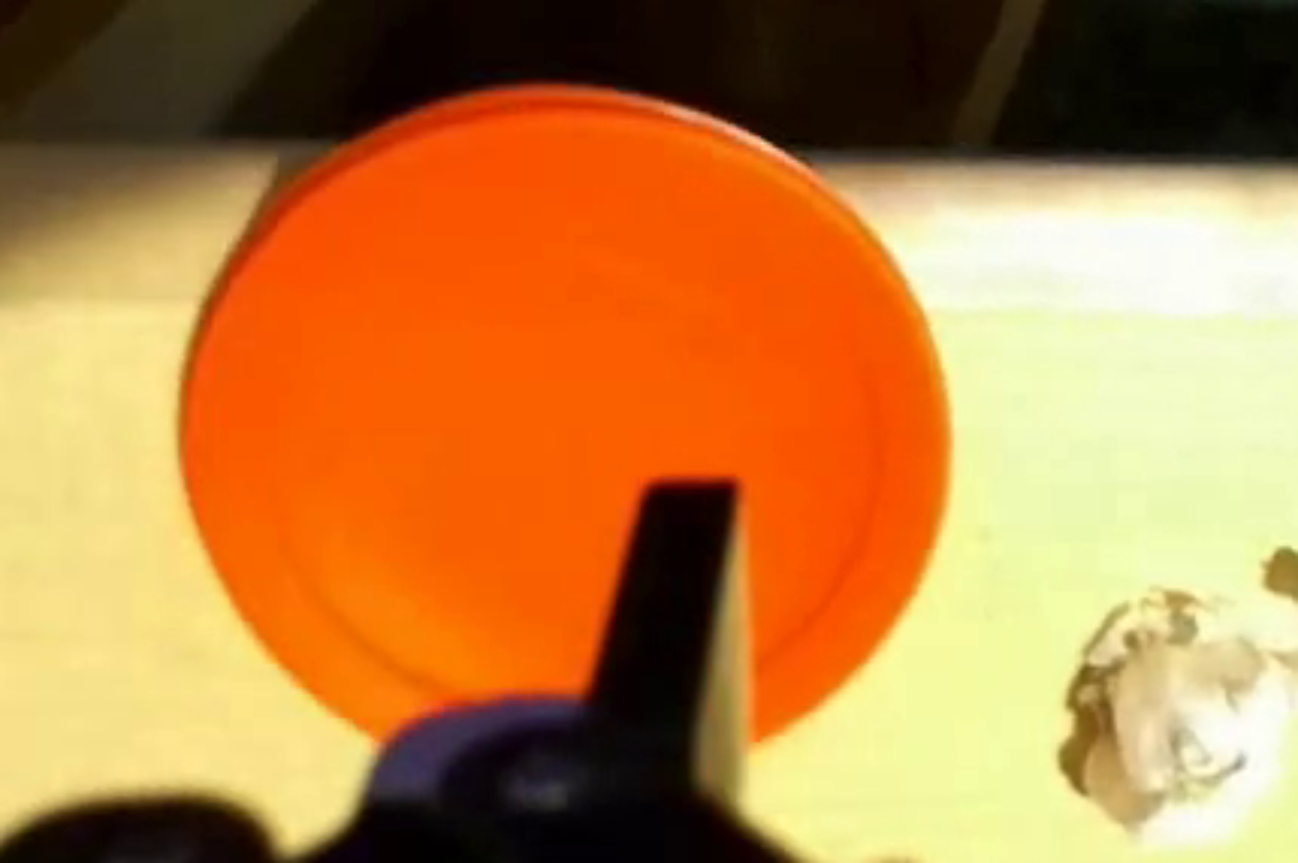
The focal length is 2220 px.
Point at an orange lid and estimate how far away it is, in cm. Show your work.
Pixel: (562, 303)
Opposite edges: (185, 411), (946, 411)
Apparent span = 946 - 185 = 761 px
Physical span: about 15.0 cm
Depth = focal length * physical span / apparent span = 2220 * 15.0 / 761 = 43.8 cm
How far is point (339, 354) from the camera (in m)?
0.439
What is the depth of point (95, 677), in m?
0.470
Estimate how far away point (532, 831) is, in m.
0.111
